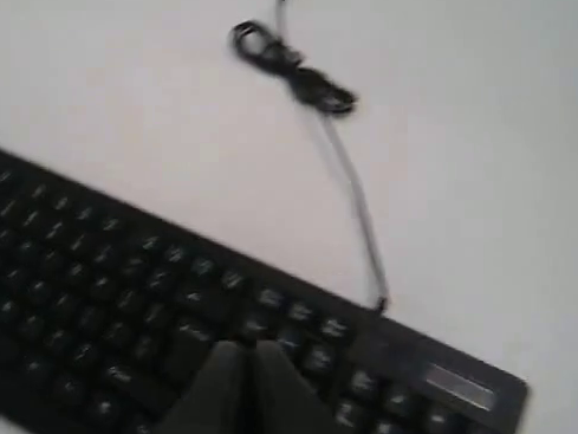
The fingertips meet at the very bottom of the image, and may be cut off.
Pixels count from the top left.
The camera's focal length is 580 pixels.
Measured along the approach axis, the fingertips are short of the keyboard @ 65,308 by 204 mm.
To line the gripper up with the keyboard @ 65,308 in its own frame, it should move 98 mm to the left and 75 mm down.
